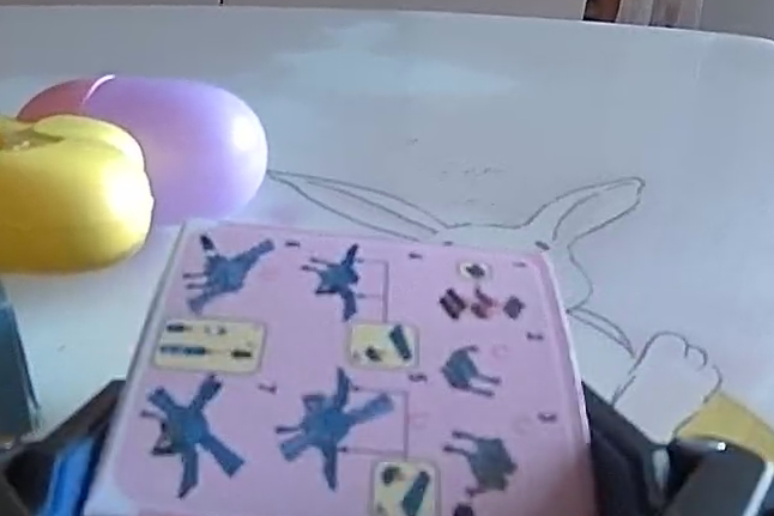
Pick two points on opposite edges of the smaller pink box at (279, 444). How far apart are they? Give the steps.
Real size ~ 5.9 cm
Opposite edges: (106, 440), (589, 452)
Size in the image = sqrt((589 - 106)**2 + (452 - 440)**2) = 483 px
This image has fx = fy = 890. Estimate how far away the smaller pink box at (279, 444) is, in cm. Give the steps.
Depth = focal length * real size / size in the image = 890 * 5.9 / 483 = 10.9 cm
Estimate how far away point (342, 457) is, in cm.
10.2
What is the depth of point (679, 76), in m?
0.36
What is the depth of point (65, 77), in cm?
30.3
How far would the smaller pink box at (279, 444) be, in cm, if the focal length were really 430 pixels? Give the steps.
Depth = focal length * real size / size in the image = 430 * 5.9 / 483 = 5.3 cm
